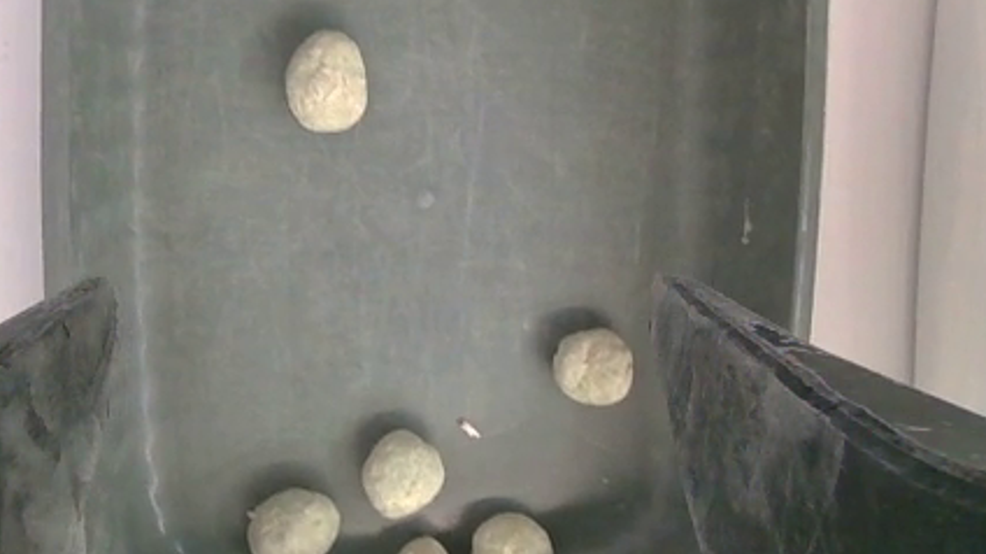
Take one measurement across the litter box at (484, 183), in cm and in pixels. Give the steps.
Physical span ≈ 25.7 cm
Endpoints: (45, 183), (817, 183)
Span in the image = 817 - 45 = 772 px
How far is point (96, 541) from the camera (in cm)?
29.9
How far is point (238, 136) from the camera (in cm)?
34.1
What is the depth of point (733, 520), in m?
0.116
